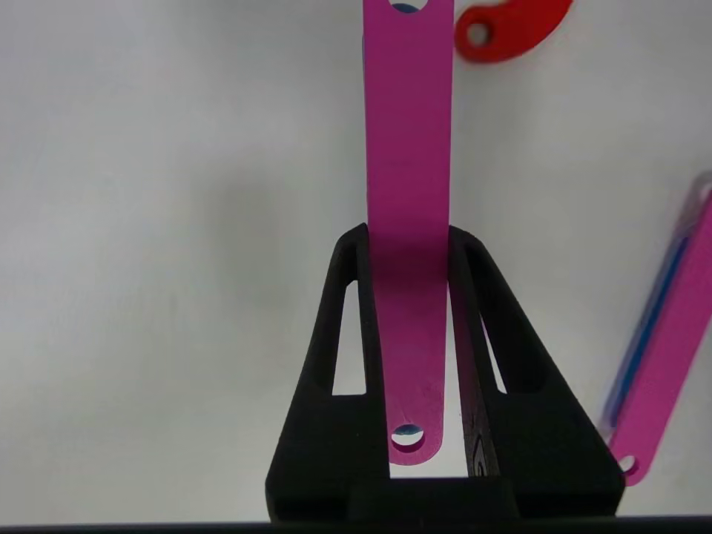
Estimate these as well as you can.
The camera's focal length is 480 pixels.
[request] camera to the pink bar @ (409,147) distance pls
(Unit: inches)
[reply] Approx. 4.5 in.
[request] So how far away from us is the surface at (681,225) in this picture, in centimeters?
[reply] Approx. 18.8 cm.
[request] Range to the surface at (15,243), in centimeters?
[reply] Approx. 17.2 cm.
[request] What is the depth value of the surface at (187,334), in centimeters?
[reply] Approx. 18.1 cm.
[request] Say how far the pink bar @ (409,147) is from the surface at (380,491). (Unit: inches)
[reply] Approx. 3.1 in.
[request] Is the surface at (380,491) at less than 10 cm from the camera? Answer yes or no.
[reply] Yes.
